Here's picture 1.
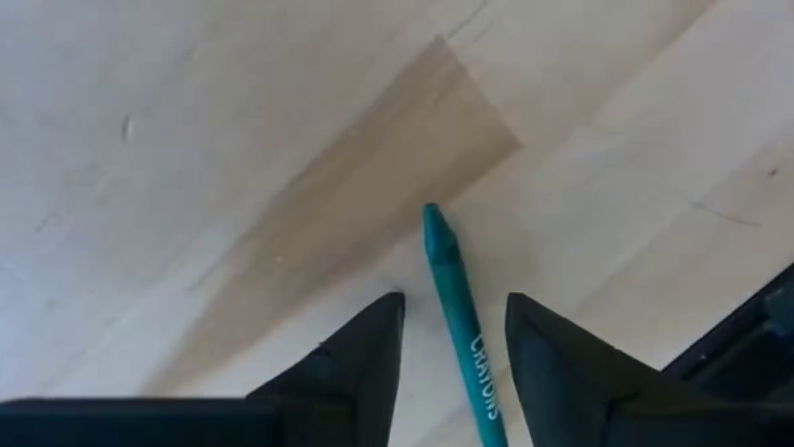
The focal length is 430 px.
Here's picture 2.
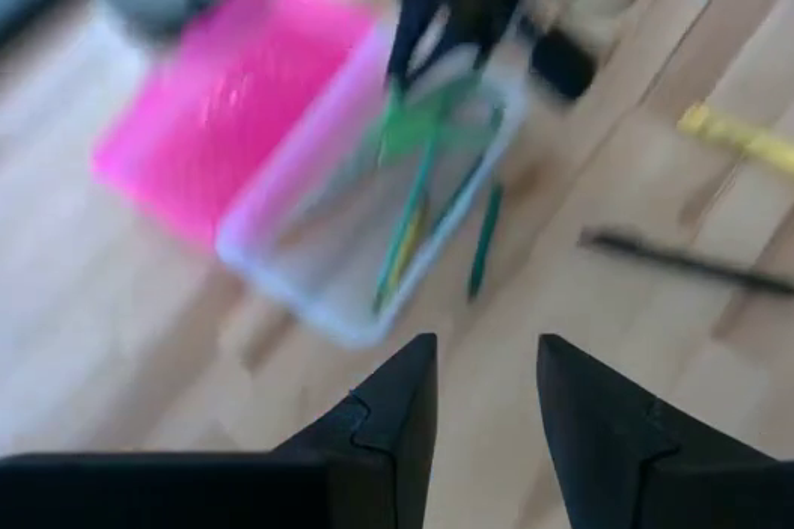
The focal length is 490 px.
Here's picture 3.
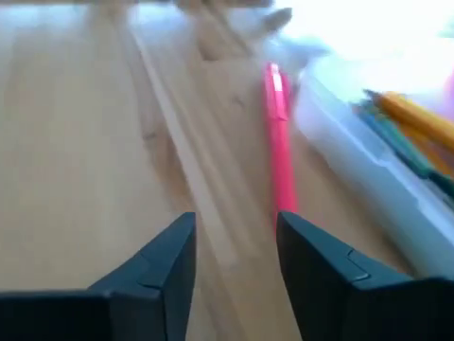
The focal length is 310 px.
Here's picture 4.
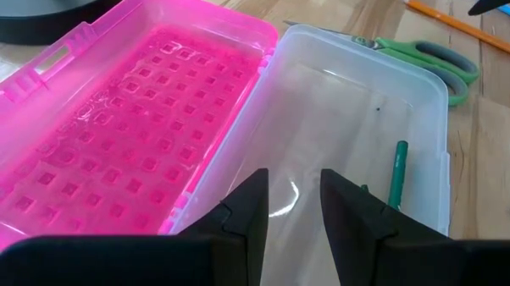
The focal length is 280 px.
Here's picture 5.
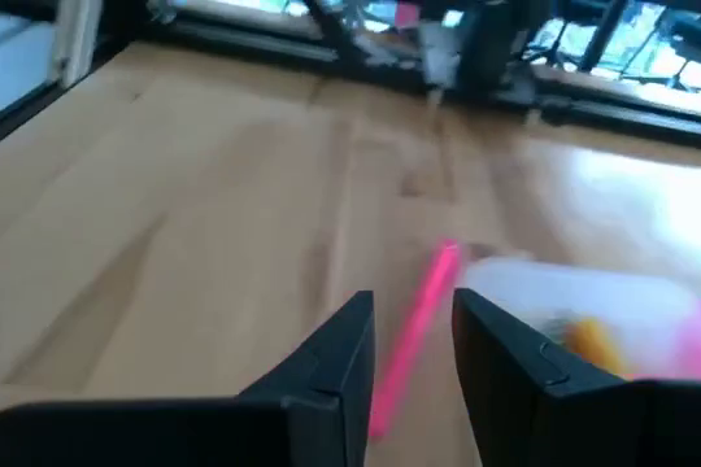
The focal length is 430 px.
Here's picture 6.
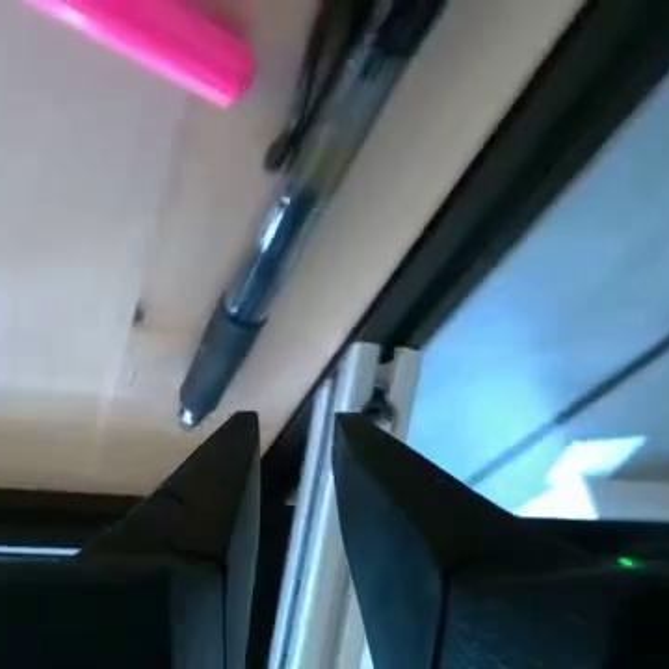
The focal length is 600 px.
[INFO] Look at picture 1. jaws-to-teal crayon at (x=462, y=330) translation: 1mm to the right; 2mm down; 3mm back.
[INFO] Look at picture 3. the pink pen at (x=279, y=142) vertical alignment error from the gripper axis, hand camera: 13mm up.
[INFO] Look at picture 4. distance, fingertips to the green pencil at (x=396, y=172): 123mm.
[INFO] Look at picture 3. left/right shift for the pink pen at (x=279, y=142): 28mm to the right.
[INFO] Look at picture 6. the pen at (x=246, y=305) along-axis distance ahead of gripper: 25mm.
